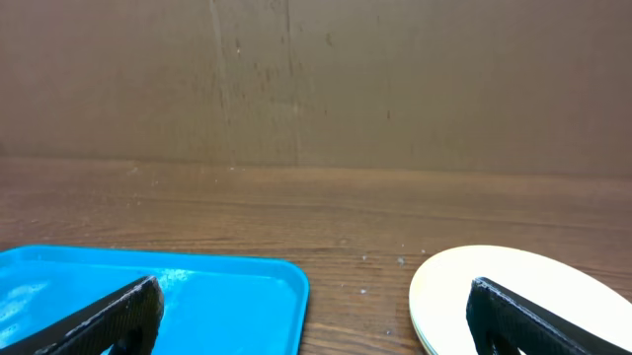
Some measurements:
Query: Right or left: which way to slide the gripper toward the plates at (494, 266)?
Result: Right.
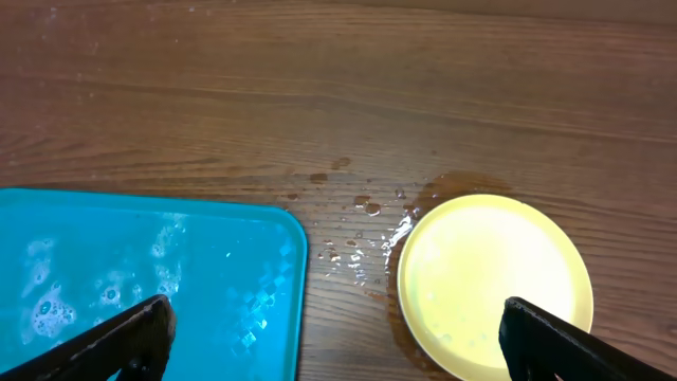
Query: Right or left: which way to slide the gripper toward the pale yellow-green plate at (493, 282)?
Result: Right.
